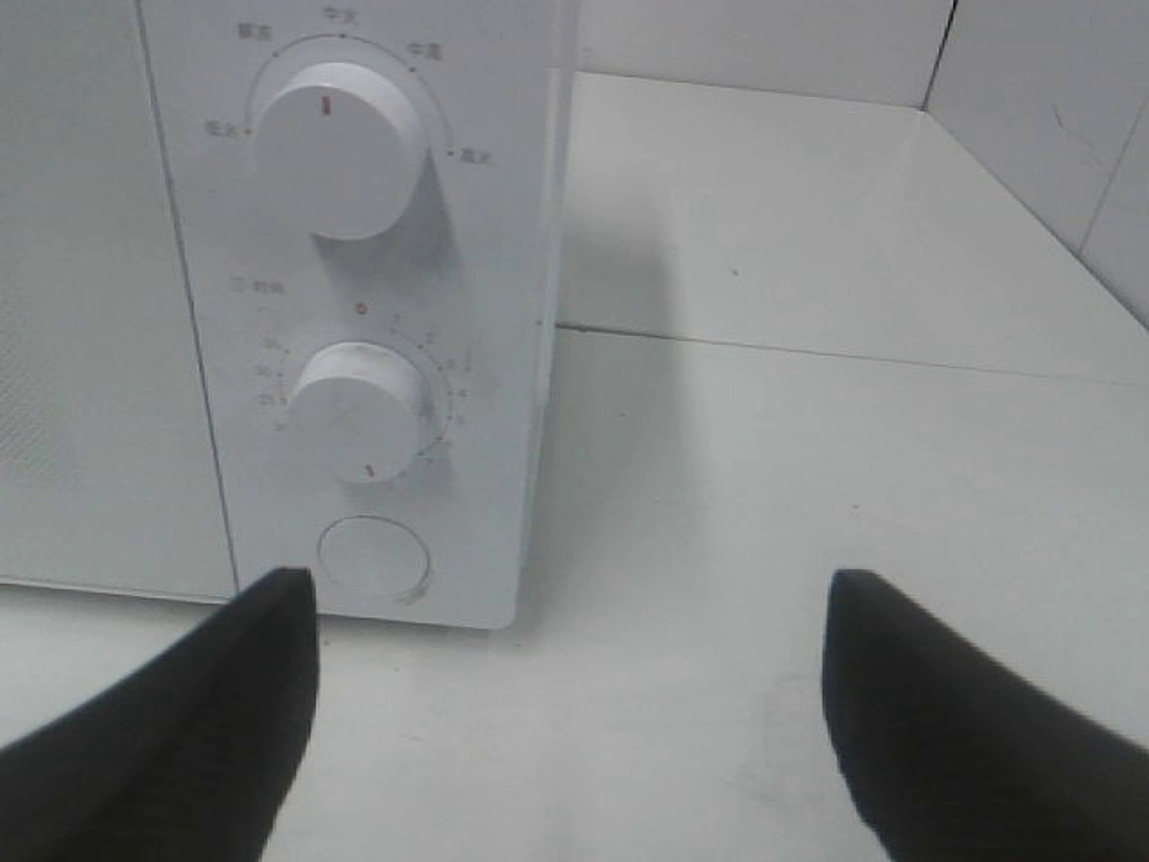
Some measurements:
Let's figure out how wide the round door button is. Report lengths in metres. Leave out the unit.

0.036

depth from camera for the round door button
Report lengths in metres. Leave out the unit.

0.291

